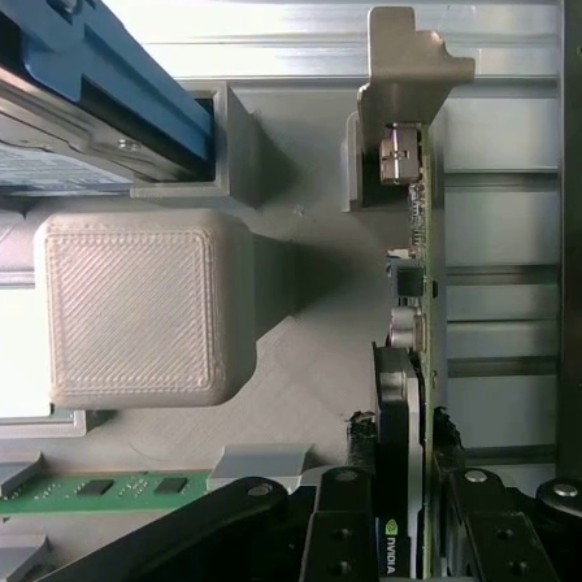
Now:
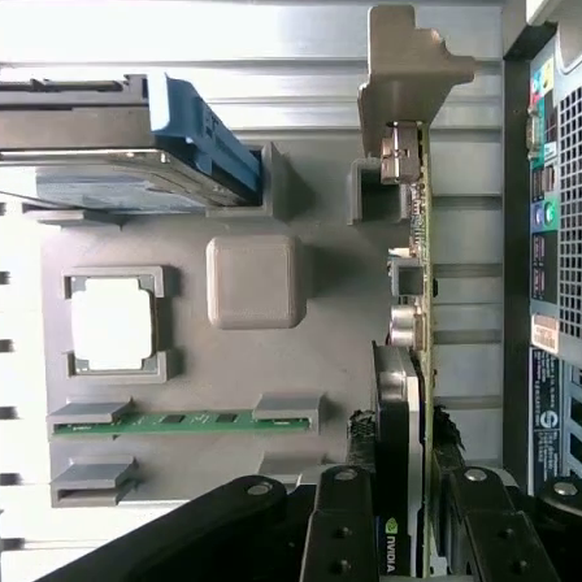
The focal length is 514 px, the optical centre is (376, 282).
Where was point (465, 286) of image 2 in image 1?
[501, 296]
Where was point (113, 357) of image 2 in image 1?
[9, 401]
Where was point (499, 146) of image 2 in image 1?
[554, 101]
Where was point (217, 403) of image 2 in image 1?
[162, 461]
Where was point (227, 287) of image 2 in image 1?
[78, 325]
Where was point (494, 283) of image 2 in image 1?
[545, 293]
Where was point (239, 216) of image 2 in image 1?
[180, 196]
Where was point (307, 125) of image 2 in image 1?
[286, 73]
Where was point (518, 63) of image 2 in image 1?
out of view
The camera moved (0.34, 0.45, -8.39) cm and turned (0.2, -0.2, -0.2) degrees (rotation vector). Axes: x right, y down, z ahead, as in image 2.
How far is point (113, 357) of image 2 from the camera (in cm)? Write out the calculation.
Same point in image 1: (9, 401)
Lens distortion: too large to triangulate
Depth by eye ≈ 27.8 cm
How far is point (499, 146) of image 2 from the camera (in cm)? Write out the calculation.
Same point in image 1: (554, 101)
Lens distortion: small
With the camera's turn undone = (554, 101) rotated by (-0.2, 0.2, 0.2) degrees = (556, 103)
Parallax in x = 556 − 499 = 57 px
Pixels from centre = 556 − 376 = 180 px
Depth = (focal length × move right − pixels from centre × move ahead) / parallax = (514 × 0.34 − 180 × (-8.39)) / 57 = (174.76 − (-1510.2)) / 57 = 1684.96 / 57 = 29.6 cm
